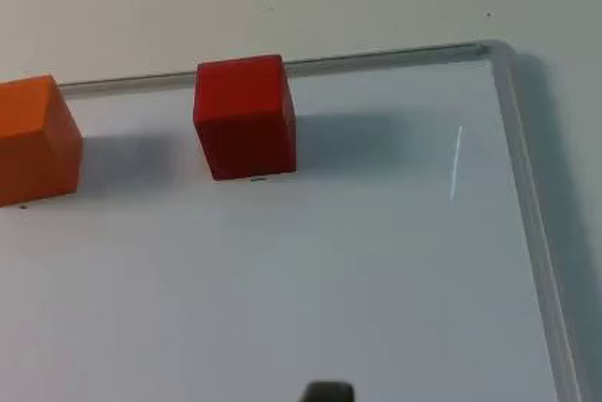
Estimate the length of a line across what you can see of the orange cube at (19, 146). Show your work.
True size ≈ 6.7 cm
Edge pixels: (7, 83), (30, 200)
Size in the image = √((30 − 7)² + (200 − 83)²) = 119 px
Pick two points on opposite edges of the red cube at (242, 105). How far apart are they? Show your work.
True size ≈ 6.6 cm
Edge pixels: (237, 60), (251, 175)
Size in the image = √((251 − 237)² + (175 − 60)²) = 116 px
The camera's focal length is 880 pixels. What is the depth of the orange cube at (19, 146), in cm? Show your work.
Distance = focal length × true size ÷ size in the image = 880 × 6.7 ÷ 119 = 49.5 cm
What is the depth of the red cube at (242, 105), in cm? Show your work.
Distance = focal length × true size ÷ size in the image = 880 × 6.6 ÷ 116 = 50.1 cm
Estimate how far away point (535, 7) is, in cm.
60.5
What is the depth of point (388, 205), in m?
0.494
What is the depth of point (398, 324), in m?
0.442
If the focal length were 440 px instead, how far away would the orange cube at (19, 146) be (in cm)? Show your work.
Distance = focal length × true size ÷ size in the image = 440 × 6.7 ÷ 119 = 24.8 cm
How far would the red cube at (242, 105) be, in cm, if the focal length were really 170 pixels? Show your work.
Distance = focal length × true size ÷ size in the image = 170 × 6.6 ÷ 116 = 9.7 cm
